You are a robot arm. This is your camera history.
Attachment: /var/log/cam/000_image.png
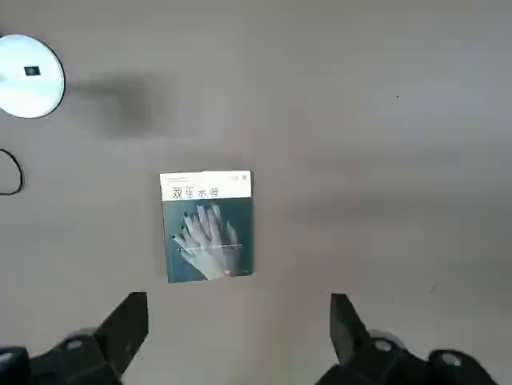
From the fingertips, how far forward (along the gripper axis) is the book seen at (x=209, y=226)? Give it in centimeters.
42.6 cm
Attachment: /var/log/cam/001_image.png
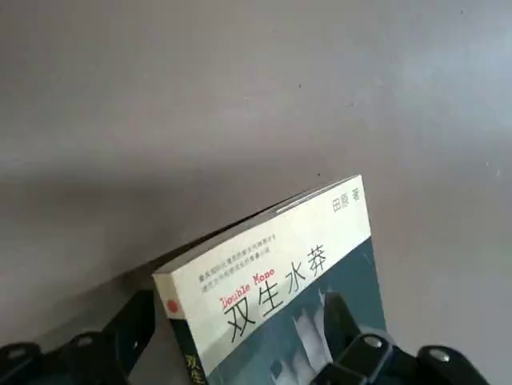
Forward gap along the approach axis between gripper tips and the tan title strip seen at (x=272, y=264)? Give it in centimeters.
1.6 cm
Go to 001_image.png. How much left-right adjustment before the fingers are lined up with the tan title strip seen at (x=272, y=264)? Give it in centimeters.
Right: 1.6 cm
